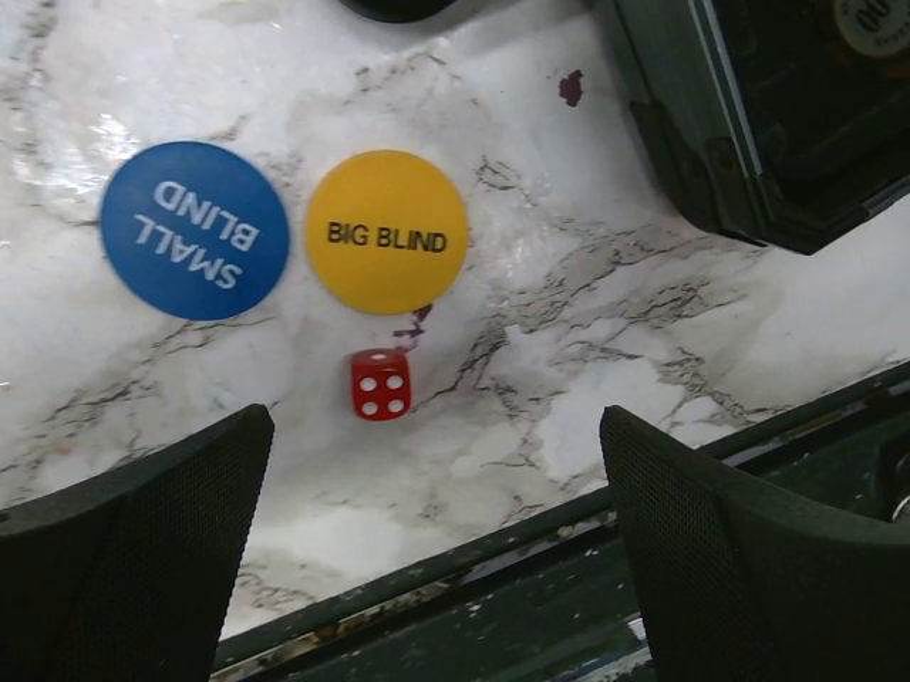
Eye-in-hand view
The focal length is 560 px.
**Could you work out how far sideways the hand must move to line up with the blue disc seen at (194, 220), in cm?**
6.6 cm to the left

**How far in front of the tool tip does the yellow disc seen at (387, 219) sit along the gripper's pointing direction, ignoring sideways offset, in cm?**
5.1 cm

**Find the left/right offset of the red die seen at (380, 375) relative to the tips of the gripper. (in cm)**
1.6 cm to the left

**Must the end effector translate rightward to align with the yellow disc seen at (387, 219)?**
no

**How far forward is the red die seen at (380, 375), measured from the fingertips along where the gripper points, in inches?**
0.7 in

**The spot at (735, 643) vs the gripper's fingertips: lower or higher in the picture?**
lower

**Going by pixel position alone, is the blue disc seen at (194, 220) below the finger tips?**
no

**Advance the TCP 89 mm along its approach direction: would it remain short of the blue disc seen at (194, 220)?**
no

